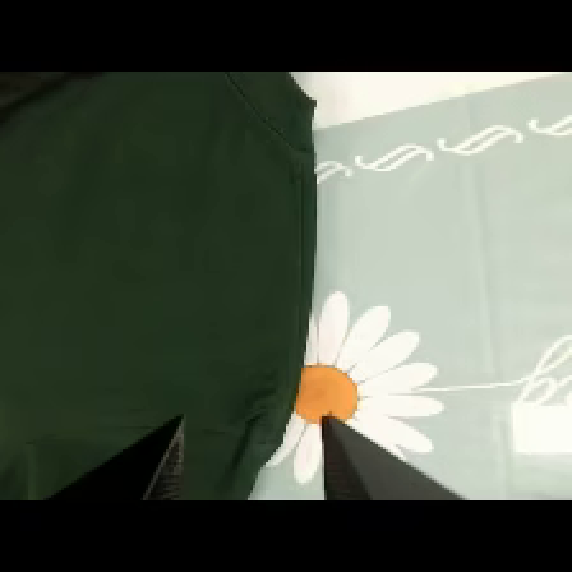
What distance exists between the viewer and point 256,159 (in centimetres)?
29.4

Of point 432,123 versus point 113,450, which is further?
point 113,450

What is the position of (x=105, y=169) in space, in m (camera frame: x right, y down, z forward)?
(-0.077, -0.080, 0.315)

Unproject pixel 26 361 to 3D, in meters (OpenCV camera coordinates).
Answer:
(-0.144, 0.028, 0.380)

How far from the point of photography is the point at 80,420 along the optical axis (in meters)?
0.38

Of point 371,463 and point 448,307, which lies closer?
point 371,463

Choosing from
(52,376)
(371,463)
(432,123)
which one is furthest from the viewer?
(52,376)

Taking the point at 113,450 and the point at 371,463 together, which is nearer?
the point at 371,463

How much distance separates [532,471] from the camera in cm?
32.8

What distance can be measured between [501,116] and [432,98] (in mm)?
31

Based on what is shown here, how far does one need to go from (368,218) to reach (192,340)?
4.86 inches

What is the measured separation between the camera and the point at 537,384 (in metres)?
0.31

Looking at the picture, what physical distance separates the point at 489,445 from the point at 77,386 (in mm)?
251

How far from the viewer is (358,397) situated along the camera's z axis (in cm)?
33.5

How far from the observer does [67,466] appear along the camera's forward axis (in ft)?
1.29

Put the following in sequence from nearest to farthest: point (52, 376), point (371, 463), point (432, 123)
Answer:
point (371, 463), point (432, 123), point (52, 376)

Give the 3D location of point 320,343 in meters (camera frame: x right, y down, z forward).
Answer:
(0.040, 0.014, 0.328)

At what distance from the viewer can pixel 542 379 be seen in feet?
1.00

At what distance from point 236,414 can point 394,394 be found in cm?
9.5

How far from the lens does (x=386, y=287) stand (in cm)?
30.4

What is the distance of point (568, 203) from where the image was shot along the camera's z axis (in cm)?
26.8

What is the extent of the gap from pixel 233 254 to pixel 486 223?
128 mm

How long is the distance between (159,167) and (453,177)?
0.15 meters
